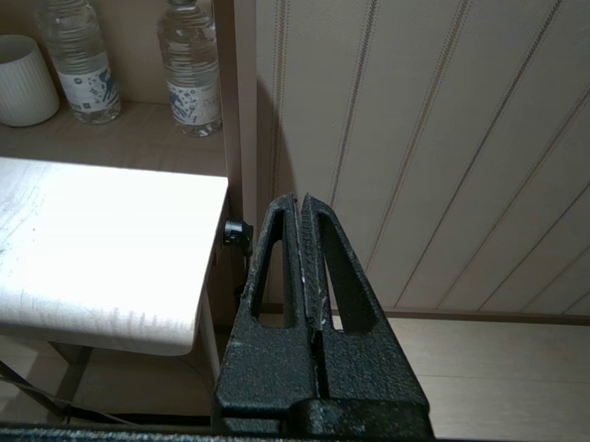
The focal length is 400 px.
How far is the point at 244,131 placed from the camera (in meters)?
0.43

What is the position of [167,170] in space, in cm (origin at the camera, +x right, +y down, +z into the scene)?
(-16.4, -6.4, 49.4)

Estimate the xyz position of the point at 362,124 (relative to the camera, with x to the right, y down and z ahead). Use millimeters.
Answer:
(110, -161, 668)

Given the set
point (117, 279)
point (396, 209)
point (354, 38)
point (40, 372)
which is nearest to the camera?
point (117, 279)

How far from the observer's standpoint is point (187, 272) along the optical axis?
1.299 ft

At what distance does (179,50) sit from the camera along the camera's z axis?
456 mm

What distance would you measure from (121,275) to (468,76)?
0.55 metres

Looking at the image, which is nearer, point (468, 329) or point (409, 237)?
point (409, 237)

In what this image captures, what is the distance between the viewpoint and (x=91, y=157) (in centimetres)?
50.4

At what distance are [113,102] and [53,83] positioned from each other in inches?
4.72

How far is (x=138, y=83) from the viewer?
0.57 metres

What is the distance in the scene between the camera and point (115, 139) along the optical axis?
0.53 metres

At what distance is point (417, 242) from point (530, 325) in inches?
21.32

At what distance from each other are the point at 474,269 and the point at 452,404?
0.36 metres

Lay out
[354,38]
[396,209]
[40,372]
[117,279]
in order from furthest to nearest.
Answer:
[40,372], [396,209], [354,38], [117,279]

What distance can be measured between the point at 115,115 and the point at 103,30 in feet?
0.37

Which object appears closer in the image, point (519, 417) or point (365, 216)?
point (365, 216)

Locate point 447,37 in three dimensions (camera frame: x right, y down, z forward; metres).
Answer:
(0.209, -0.254, 0.562)

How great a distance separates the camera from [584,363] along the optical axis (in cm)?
110.8

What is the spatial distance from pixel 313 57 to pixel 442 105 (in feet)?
0.73

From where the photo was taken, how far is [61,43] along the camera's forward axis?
466mm

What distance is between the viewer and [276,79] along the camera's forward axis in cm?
60.8

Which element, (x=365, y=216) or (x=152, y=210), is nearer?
(x=152, y=210)
